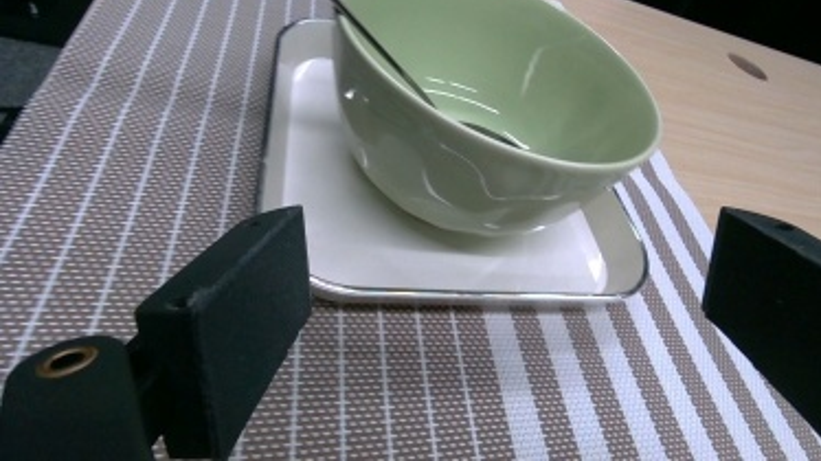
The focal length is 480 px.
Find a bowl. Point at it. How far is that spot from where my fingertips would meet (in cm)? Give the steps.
Where the fingertips would meet: pixel (505, 229), depth ~ 11.4 cm
Bowl: pixel (519, 71), depth ~ 22.4 cm
Ahead = object depth - fingertip depth = 22.4 - 11.4 = 11.0 cm
Right of the fingertips ~ 1.6 cm
Down from the fingertips ~ -6.7 cm
Total distance = sqrt(ahead**2 + right**2 + down**2) = sqrt(11.0**2 + 1.6**2 + (-6.7)**2) = 13.0 cm
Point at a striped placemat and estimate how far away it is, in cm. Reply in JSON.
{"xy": [617, 380], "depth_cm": 17.3}
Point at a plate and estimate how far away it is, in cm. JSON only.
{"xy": [383, 257], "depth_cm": 16.9}
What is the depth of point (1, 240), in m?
0.13
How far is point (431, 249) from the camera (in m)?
0.18
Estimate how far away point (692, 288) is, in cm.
22.5
